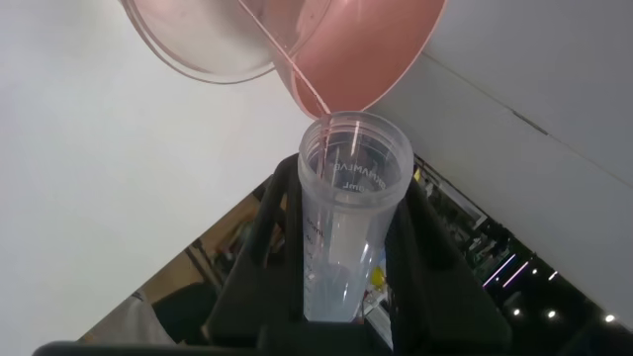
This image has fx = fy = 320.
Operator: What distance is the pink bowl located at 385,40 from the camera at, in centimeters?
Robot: 27.4 cm.
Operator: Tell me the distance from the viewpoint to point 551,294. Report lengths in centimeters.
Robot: 265.9 cm.
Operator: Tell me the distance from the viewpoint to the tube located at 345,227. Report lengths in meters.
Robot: 0.099 m.
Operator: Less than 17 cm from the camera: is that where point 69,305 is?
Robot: No.
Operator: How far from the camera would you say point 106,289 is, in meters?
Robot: 0.336 m.
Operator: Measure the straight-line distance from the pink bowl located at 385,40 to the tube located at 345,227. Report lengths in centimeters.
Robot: 22.7 cm.
